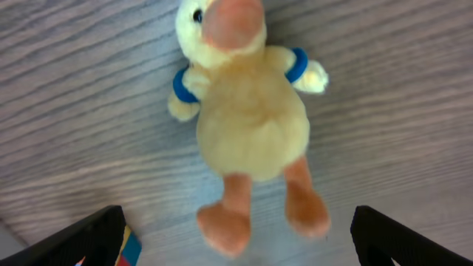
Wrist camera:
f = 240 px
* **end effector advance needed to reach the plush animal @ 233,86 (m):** 0.04
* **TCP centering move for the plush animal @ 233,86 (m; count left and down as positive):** (0.00, -0.04)
